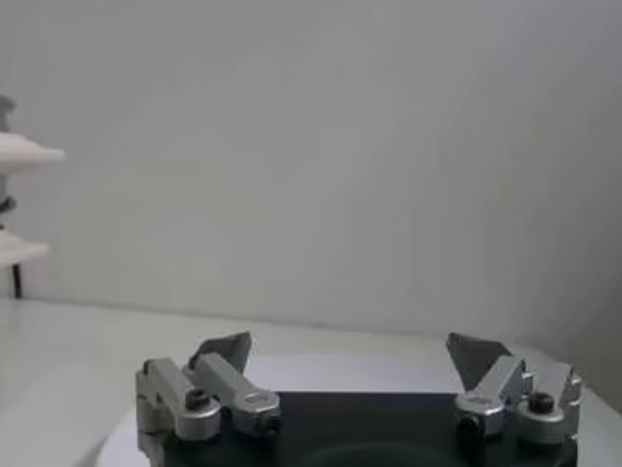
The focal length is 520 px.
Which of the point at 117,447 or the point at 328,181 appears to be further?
the point at 328,181

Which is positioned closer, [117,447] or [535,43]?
[117,447]

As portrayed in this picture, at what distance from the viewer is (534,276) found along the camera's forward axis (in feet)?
2.08

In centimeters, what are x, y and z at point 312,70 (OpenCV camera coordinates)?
(0.2, -18.8, 59.3)

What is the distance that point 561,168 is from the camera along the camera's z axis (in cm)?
61.0

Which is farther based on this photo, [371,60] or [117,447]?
[371,60]

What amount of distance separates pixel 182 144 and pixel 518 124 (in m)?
0.40

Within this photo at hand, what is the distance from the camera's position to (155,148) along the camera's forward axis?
610mm

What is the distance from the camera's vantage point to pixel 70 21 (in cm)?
59.2

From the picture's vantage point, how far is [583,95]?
0.60 metres

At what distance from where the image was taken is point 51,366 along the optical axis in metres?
0.47

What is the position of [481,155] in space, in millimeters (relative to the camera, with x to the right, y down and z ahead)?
(204, -92, 608)

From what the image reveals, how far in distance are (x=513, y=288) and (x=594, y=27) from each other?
322 mm

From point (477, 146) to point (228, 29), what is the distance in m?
0.32

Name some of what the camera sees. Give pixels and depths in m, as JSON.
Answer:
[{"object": "plate", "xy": [337, 371], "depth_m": 0.467}]

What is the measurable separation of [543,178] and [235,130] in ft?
1.22

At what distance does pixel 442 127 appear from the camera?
1.976 feet

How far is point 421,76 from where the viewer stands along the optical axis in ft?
1.94
